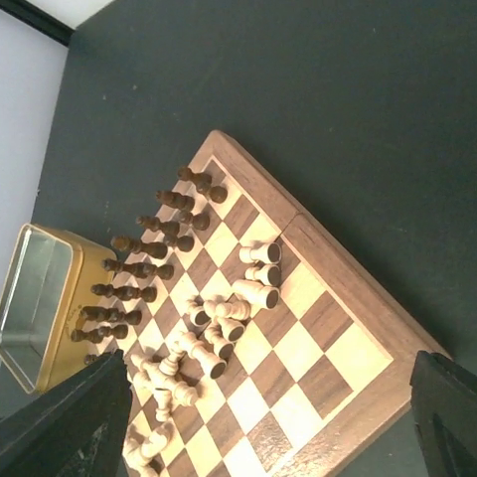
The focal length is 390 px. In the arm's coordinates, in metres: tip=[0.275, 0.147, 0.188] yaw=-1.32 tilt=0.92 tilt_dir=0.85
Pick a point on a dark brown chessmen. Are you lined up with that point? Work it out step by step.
Dark brown chessmen: pixel (174, 199)
Spot straight below the gripper: (448, 357)
Gap right in the picture: about -0.209 m
Gap up in the picture: about 0.137 m
Picture right, in the arm's axes = (cos(yaw), sin(yaw)) = (cos(-1.32), sin(-1.32)) = (0.248, -0.969)
Picture up, in the arm's axes = (-sin(yaw), cos(yaw)) = (0.969, 0.248)
Move = gap right * picture right + gap up * picture up = -0.209 * (0.248, -0.969) + 0.137 * (0.969, 0.248) = (0.081, 0.236) m
New position = tip + move = (0.275, 0.147) + (0.081, 0.236) = (0.356, 0.383) m
Distance to move = sqrt(0.081^2 + 0.236^2) = 0.250 m
Lined up (within 0.02 m)? 0.250 >= 0.02, so no
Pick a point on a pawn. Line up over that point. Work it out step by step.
Pawn: pixel (268, 252)
Spot straight below the gripper: (448, 357)
Gap right in the picture: about -0.107 m
Gap up in the picture: about 0.074 m
Picture right, in the arm's axes = (cos(yaw), sin(yaw)) = (cos(-1.32), sin(-1.32)) = (0.248, -0.969)
Picture up, in the arm's axes = (-sin(yaw), cos(yaw)) = (0.969, 0.248)
Move = gap right * picture right + gap up * picture up = -0.107 * (0.248, -0.969) + 0.074 * (0.969, 0.248) = (0.045, 0.122) m
New position = tip + move = (0.275, 0.147) + (0.045, 0.122) = (0.320, 0.269) m
Distance to move = sqrt(0.045^2 + 0.122^2) = 0.130 m
Lined up before moving (within 0.02 m)? 0.130 >= 0.02, so no
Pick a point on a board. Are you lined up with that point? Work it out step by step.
Board: pixel (313, 385)
Spot straight below the gripper: (448, 357)
Gap right in the picture: about -0.081 m
Gap up in the picture: about -0.018 m
Picture right, in the arm's axes = (cos(yaw), sin(yaw)) = (cos(-1.32), sin(-1.32)) = (0.248, -0.969)
Picture up, in the arm's axes = (-sin(yaw), cos(yaw)) = (0.969, 0.248)
Move = gap right * picture right + gap up * picture up = -0.081 * (0.248, -0.969) + (-0.018) * (0.969, 0.248) = (-0.038, 0.074) m
New position = tip + move = (0.275, 0.147) + (-0.038, 0.074) = (0.237, 0.221) m
Distance to move = sqrt((-0.038)^2 + 0.074^2) = 0.083 m
Lined up (within 0.02 m)? 0.083 >= 0.02, so no
